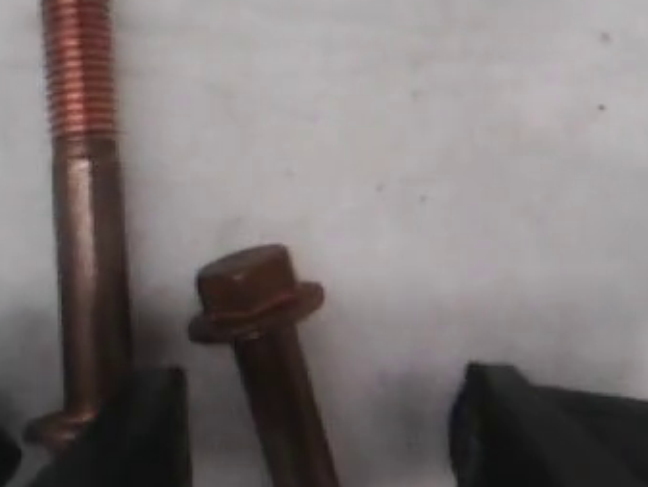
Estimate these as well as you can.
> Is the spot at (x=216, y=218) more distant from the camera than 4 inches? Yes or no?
Yes
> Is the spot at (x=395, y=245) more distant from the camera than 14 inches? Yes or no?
No
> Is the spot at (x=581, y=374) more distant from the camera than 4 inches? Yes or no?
Yes
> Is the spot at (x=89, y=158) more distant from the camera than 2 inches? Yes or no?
Yes
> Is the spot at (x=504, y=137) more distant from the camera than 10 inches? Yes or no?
No
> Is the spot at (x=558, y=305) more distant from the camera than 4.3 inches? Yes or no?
Yes
